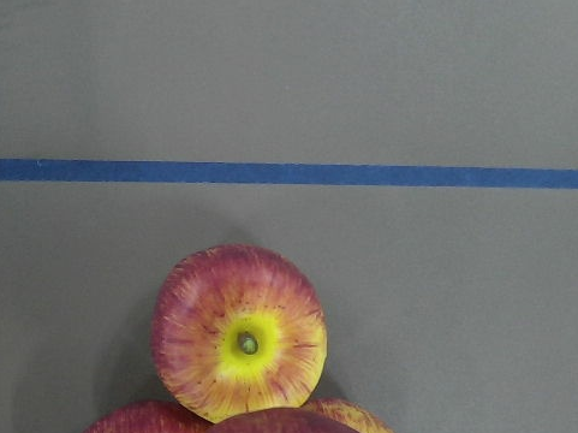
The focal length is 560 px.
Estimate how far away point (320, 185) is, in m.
0.263
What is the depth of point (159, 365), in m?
0.203
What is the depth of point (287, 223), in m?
0.261
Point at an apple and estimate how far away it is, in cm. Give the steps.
Position in the image: (239, 330)
Endpoints: (151, 346), (322, 313)
Span in pixels = √((322 − 151)² + (346 − 313)²) = 174 px
Real span ≈ 6.4 cm
Distance from the camera = focal length × real span / span in pixels = 560 × 6.4 / 174 = 20.6 cm
